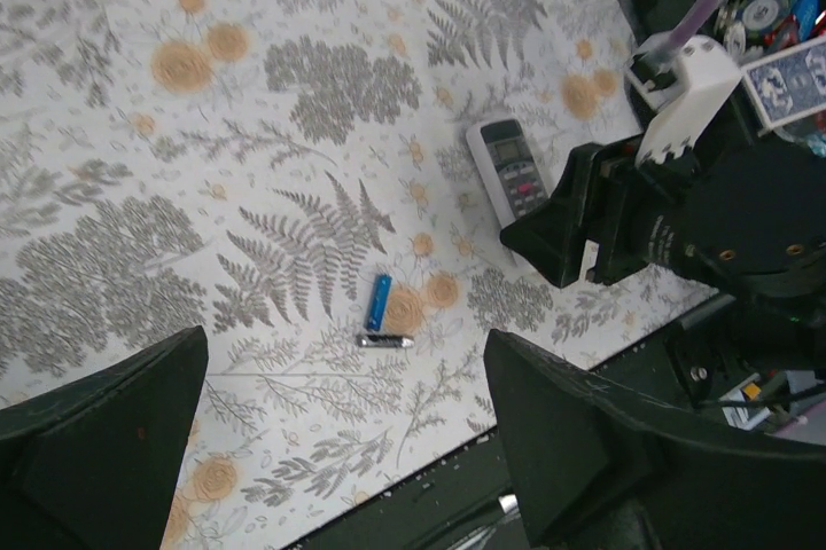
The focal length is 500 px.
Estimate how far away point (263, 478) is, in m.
0.326
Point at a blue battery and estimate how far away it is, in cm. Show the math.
Pixel: (382, 283)
Endpoints: (372, 331), (385, 274)
Apparent size = √((385 − 372)² + (331 − 274)²) = 58 px
Real size ≈ 4.3 cm
Distance from the camera = focal length × real size ÷ apparent size = 500 × 4.3 ÷ 58 = 37.1 cm
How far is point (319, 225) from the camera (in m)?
0.366
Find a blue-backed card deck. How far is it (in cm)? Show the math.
Pixel: (788, 79)
Endpoints: (786, 50), (809, 114)
Apparent size = √((809 − 786)² + (114 − 50)²) = 68 px
Real size ≈ 6.5 cm
Distance from the camera = focal length × real size ÷ apparent size = 500 × 6.5 ÷ 68 = 47.8 cm
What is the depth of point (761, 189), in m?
0.206
